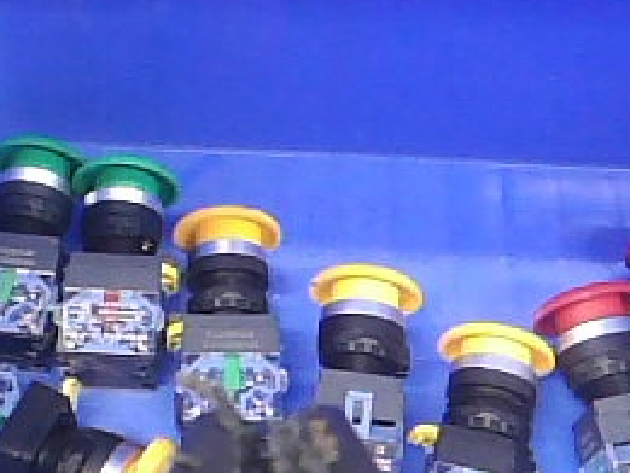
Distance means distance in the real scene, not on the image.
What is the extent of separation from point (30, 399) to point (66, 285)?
0.136ft

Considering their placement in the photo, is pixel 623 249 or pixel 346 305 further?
pixel 623 249

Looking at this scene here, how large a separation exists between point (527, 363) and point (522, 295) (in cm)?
5.0

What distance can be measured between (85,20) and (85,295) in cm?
9.3

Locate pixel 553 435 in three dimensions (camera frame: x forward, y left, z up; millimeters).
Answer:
(397, -79, -66)

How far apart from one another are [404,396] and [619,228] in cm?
12.8

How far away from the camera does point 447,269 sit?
1.429ft

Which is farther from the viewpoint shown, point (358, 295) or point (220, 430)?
point (358, 295)

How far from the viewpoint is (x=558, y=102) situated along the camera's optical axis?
0.43 m

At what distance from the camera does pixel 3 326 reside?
380 millimetres

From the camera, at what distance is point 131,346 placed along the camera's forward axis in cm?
38.1

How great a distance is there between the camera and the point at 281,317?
420mm

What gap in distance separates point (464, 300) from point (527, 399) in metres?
0.06

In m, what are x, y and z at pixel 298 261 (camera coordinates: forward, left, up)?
(0.434, 0.006, -0.009)

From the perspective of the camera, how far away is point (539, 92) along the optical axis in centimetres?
42.5

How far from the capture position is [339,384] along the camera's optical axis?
37.1cm

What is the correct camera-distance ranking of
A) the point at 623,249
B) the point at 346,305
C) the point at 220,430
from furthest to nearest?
the point at 623,249 → the point at 346,305 → the point at 220,430

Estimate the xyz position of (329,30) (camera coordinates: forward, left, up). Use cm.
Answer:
(39.9, -0.5, 7.0)

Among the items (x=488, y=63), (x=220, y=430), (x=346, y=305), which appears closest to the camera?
(x=220, y=430)

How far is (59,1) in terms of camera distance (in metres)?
0.39

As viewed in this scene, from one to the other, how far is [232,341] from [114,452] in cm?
5.2

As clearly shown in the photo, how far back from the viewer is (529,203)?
452mm
